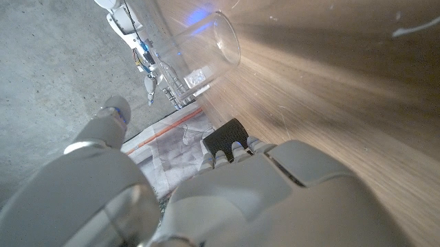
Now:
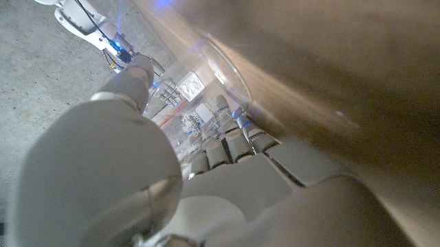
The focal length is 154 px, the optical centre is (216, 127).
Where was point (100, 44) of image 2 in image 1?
[133, 44]
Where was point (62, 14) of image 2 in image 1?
[112, 17]
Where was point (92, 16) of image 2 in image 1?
[133, 22]
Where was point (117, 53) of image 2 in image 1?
[144, 52]
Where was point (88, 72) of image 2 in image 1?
[110, 74]
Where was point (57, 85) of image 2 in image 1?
[80, 79]
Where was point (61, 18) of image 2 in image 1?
[111, 20]
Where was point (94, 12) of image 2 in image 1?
[136, 20]
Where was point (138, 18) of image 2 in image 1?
[163, 39]
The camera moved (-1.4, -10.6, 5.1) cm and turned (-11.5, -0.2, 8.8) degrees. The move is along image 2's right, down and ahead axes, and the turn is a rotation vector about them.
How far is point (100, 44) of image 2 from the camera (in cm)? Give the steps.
Match in image 1: (133, 44)
Lens distortion: small, but non-square pixels can throw off triangulation
Estimated depth ≈ 40.7 cm
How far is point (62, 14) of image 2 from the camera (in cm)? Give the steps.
Match in image 1: (112, 17)
Lens distortion: small, but non-square pixels can throw off triangulation
Estimated depth ≈ 34.9 cm
